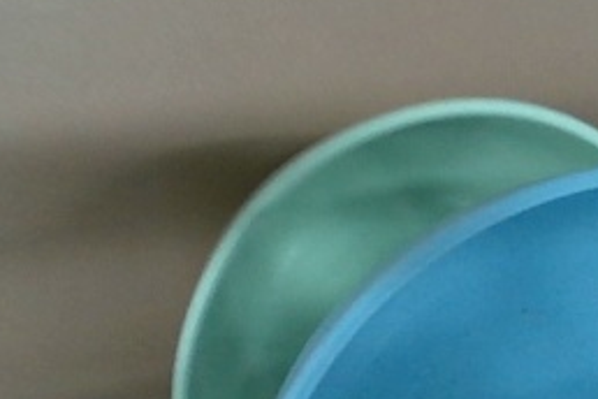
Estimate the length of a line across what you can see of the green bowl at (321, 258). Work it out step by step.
Real size: about 11.3 cm
Edges: (172, 396), (529, 104)
Apparent size = sqrt((529 - 172)^2 + (396 - 104)^2) = 461 px
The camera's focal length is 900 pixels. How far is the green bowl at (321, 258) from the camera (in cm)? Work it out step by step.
Distance from the camera = focal length * real size / apparent size = 900 * 11.3 / 461 = 22.1 cm
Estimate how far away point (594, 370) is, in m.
0.172
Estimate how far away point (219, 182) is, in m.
0.249
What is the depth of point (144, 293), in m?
0.251
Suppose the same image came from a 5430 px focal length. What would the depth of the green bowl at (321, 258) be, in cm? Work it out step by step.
Distance from the camera = focal length * real size / apparent size = 5430 * 11.3 / 461 = 133.1 cm
